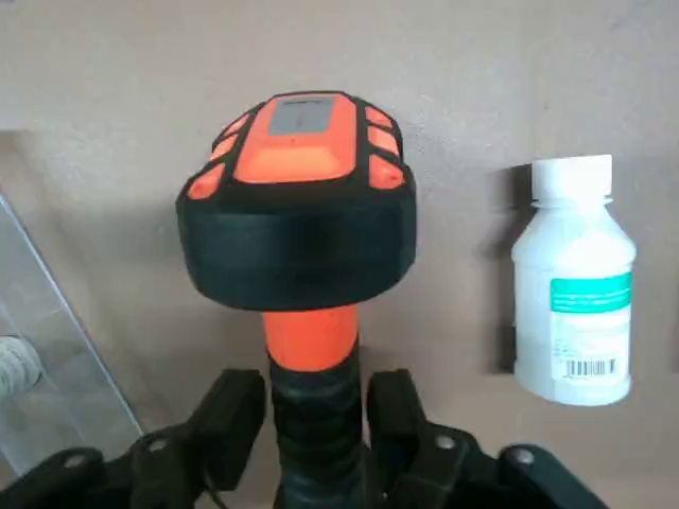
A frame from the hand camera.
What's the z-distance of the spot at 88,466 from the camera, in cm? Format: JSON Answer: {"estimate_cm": 8.9}
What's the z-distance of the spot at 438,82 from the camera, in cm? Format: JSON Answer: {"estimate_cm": 18.0}
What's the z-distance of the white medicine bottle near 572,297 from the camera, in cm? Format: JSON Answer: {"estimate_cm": 15.9}
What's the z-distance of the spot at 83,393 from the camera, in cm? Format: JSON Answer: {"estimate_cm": 21.1}
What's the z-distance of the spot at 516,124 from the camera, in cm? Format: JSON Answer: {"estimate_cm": 18.3}
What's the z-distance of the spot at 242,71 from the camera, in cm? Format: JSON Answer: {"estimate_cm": 17.9}
